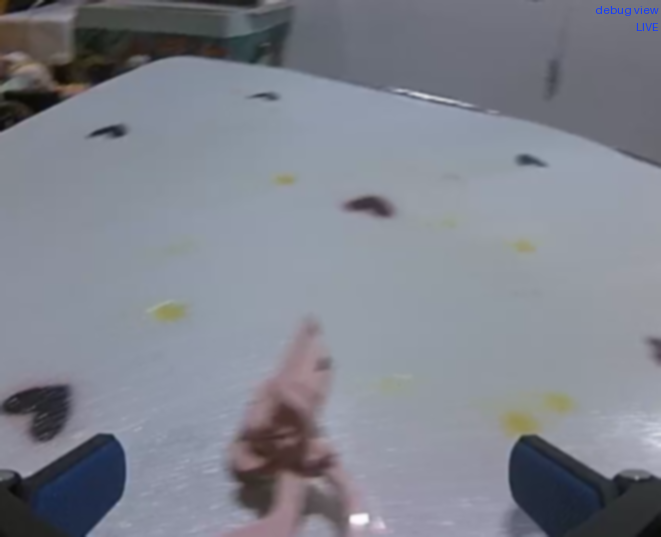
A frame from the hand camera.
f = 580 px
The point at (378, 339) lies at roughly 26 centimeters from the camera.
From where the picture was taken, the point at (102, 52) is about 96 centimeters away.
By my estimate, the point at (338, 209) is 36 centimeters from the camera.
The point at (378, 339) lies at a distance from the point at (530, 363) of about 7 centimeters.
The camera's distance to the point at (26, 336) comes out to 23 centimeters.
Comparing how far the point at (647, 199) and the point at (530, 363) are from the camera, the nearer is the point at (530, 363).
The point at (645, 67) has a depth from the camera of 99 centimeters.
